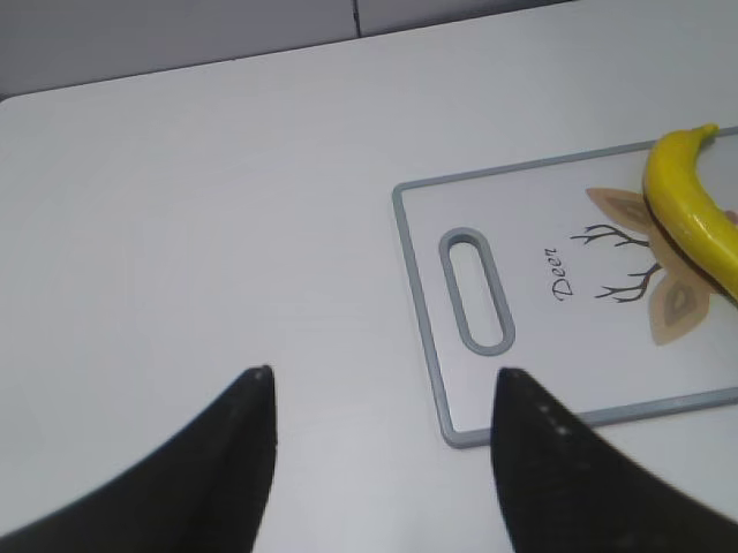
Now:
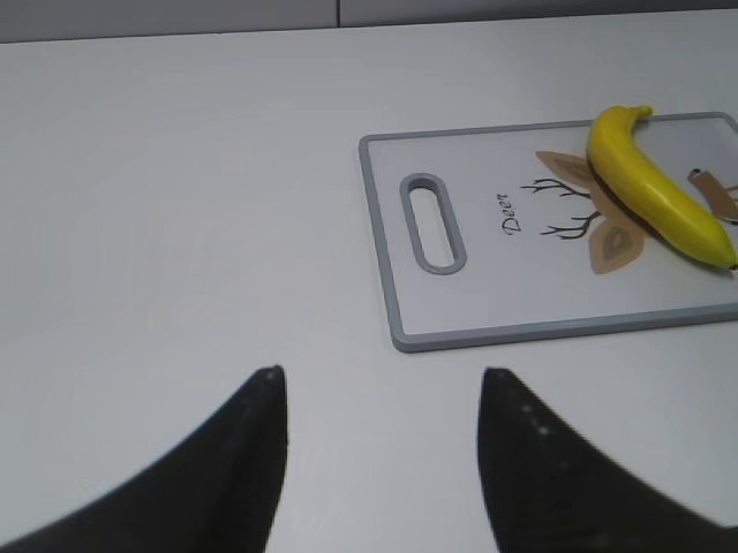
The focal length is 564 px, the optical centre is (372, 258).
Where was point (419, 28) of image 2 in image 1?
[449, 29]
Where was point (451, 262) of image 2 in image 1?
[499, 338]
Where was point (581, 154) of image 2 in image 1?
[637, 190]
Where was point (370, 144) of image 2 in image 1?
[404, 194]
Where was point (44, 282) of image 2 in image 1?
[94, 386]
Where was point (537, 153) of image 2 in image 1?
[588, 191]
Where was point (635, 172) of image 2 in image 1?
[700, 224]
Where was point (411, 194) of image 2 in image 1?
[451, 252]
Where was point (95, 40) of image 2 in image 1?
[110, 82]
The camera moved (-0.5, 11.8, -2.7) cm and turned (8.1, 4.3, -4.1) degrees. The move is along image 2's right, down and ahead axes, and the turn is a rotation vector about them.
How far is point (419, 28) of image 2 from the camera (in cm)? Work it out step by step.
In image 1: (449, 29)
Lens distortion: small
Corrected for the turn = (449, 29) rotated by (-8.1, -4.3, 4.1) degrees = (416, 123)
Shift in y = 123 − 28 = 95 px
Pixels from centre = 123 − 258 = -135 px
Depth = (focal length × move down − pixels from centre × move ahead) ÷ shift = (564 × 11.8 − (-135) × (-2.7)) ÷ 95 = (6655.2 − 364.5) ÷ 95 = 6290.7 ÷ 95 = 66.2 cm
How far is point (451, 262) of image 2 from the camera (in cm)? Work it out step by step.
In image 1: (499, 338)
Lens distortion: small
Corrected for the turn = (499, 338) rotated by (-8.1, -4.3, 4.1) degrees = (449, 427)
Shift in y = 427 − 262 = 165 px
Pixels from centre = 427 − 258 = 169 px
Depth = (focal length × move down − pixels from centre × move ahead) ÷ shift = (564 × 11.8 − 169 × (-2.7)) ÷ 165 = (6655.2 − (-456.3)) ÷ 165 = 7111.5 ÷ 165 = 43.1 cm
